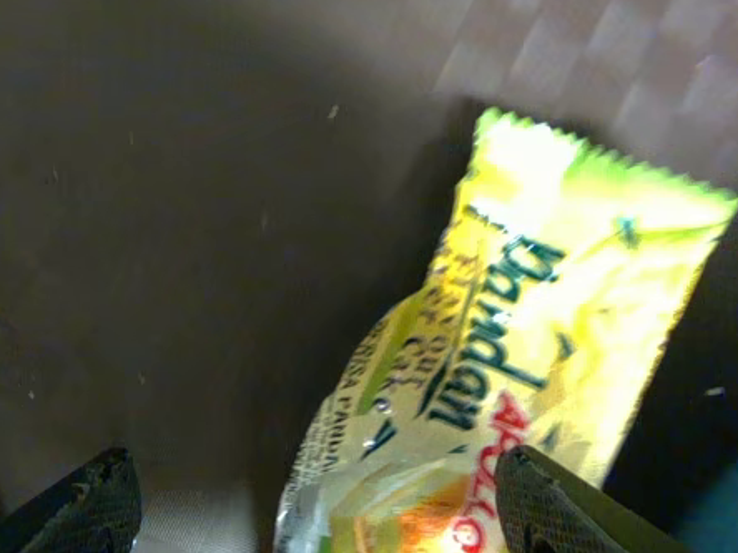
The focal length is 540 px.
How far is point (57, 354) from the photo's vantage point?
0.312 ft

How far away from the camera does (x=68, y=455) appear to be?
0.10m

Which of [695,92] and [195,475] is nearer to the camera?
[195,475]

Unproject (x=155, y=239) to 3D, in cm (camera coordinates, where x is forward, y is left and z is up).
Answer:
(9.9, 4.1, 0.7)

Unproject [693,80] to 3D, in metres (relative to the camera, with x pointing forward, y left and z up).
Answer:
(0.125, -0.070, 0.043)

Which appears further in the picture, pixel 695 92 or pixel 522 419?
pixel 695 92

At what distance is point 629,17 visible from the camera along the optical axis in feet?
0.40

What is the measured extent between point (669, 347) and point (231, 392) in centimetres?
9.6

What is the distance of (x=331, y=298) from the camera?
0.11 meters

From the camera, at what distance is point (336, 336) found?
10.8cm

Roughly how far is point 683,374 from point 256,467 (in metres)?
0.10

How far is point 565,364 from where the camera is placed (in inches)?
3.86

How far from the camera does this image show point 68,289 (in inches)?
3.75

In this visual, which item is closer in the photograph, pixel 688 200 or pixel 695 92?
pixel 688 200

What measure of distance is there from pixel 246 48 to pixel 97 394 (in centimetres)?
7.2

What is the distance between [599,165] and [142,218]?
8.4cm

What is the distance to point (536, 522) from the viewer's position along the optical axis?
8.4cm

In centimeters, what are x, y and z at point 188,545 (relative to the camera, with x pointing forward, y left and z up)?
(10.2, 3.6, -5.3)

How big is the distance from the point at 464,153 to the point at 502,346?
4.1cm

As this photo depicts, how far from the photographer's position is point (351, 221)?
0.11 metres

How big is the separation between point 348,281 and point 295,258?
0.01 m
